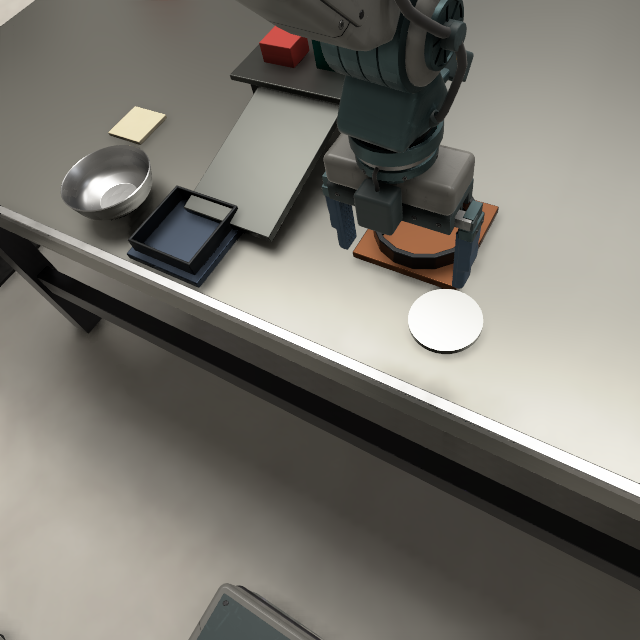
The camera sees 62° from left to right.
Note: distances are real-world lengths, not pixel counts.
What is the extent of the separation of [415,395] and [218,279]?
33.0 centimetres

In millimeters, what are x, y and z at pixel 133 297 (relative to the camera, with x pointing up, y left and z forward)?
(76, 632, 1796)

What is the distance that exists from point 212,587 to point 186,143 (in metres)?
1.010

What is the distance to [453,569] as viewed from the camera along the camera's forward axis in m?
1.207

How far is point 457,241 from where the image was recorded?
0.439 m

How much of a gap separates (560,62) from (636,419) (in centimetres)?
62.9

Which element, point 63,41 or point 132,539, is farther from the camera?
point 132,539

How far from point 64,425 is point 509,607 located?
128.3 centimetres

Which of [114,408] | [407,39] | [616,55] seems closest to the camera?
[407,39]

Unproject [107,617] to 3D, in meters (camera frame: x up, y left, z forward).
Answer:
(-0.714, 0.510, 1.273)

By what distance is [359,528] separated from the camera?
1.287 meters

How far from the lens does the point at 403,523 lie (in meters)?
1.277

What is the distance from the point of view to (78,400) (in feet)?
5.292

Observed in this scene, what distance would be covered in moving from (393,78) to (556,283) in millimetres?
442

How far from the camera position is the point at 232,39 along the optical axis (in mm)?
1090

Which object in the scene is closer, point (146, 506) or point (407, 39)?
point (407, 39)

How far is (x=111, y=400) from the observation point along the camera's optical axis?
159.4cm

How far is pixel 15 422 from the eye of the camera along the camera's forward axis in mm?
1608

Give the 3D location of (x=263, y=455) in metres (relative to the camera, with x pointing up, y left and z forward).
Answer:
(-0.364, 0.152, 1.425)

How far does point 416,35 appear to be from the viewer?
292 mm

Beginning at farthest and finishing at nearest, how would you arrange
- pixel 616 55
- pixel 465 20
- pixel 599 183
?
pixel 465 20 → pixel 616 55 → pixel 599 183

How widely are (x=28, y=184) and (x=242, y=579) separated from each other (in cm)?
98.0

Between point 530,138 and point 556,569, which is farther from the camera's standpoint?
point 556,569
